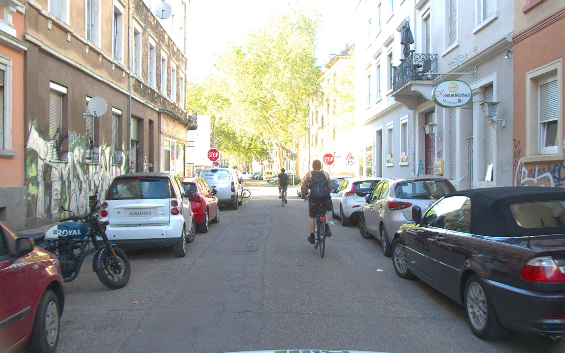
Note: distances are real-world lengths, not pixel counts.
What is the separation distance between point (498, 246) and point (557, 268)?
0.60 metres

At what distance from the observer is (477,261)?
4.69m

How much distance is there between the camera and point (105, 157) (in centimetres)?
1698

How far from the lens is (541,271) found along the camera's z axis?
3.86 m

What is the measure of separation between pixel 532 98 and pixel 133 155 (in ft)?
55.2

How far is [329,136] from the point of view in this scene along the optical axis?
64.4 meters

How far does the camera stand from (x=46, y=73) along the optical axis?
41.1 feet

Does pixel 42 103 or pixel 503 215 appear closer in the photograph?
pixel 503 215

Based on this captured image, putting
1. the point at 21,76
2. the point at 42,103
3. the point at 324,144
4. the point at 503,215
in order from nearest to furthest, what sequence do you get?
the point at 503,215, the point at 21,76, the point at 42,103, the point at 324,144

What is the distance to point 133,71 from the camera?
20.2 metres

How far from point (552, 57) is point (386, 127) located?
49.8 ft

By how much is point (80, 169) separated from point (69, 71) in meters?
2.87

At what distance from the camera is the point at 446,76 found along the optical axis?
15886 mm

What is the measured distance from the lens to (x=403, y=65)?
18385 millimetres

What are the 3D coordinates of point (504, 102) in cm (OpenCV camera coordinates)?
(558, -173, 1217)

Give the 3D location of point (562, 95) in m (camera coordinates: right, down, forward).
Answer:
(5.62, -1.52, 9.71)

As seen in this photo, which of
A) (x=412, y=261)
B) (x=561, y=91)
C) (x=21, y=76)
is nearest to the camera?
(x=412, y=261)

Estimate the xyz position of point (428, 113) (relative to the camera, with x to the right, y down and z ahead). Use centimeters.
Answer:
(577, -234, 1945)

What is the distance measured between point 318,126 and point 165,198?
6193 centimetres

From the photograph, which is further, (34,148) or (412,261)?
(34,148)

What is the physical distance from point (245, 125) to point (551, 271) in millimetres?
58442

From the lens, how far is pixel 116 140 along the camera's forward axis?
61.4 ft

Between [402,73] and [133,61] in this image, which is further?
[133,61]
